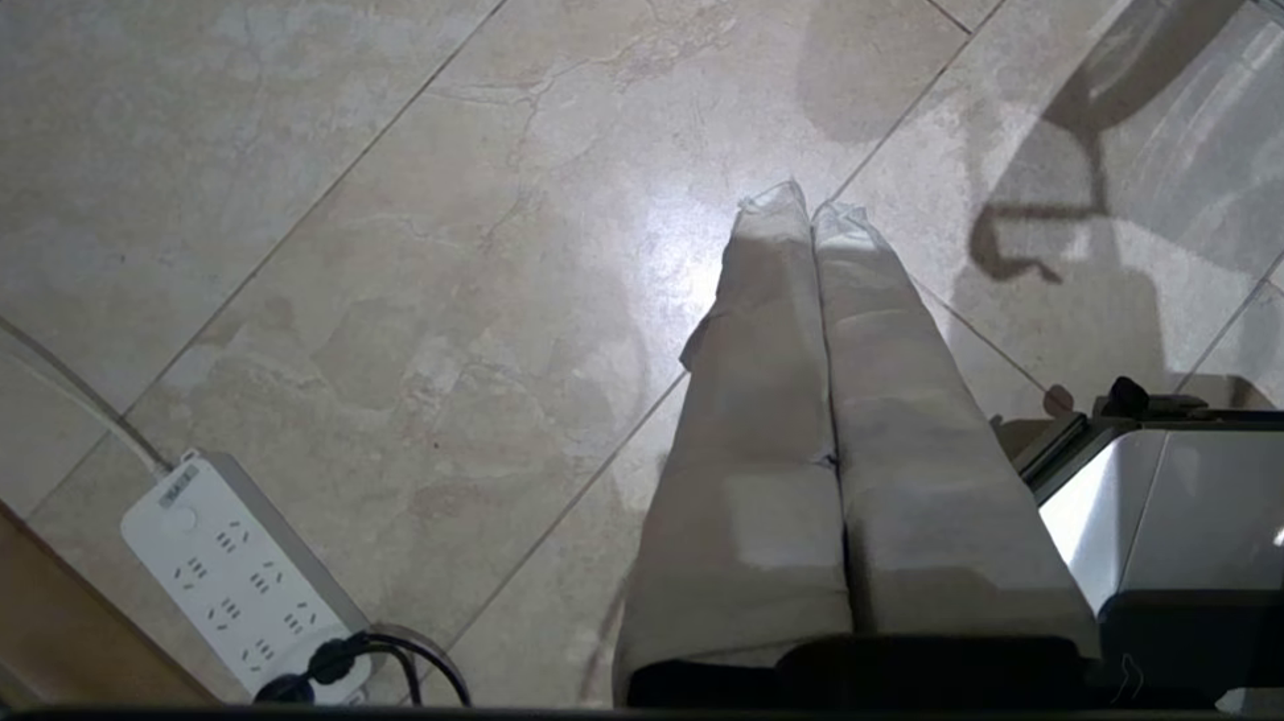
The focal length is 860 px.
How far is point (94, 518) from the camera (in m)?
0.726
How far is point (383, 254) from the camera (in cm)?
73.9
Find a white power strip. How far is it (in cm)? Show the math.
Position in the image: (234, 571)
Opposite edges: (163, 479), (308, 657)
Apparent size = √((308 − 163)² + (657 − 479)²) = 230 px
Actual size ≈ 19.0 cm
Distance from the camera = focal length × actual size ÷ apparent size = 860 × 19.0 ÷ 230 = 71.0 cm
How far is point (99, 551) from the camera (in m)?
0.720
